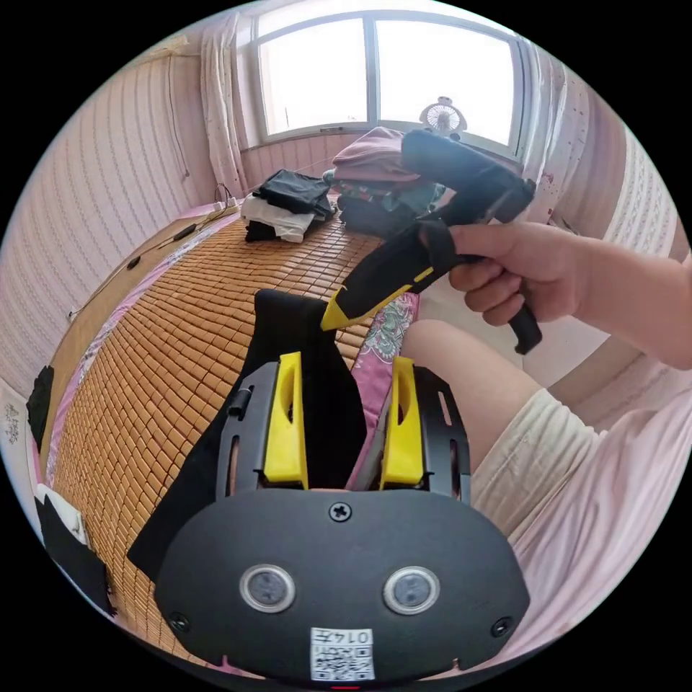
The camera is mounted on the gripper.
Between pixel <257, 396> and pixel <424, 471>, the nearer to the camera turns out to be pixel <424, 471>.
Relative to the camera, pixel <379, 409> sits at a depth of 36 cm.
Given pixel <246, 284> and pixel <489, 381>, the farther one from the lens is pixel <246, 284>.
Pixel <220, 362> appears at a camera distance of 37 cm.
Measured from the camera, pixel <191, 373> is 36 cm away.
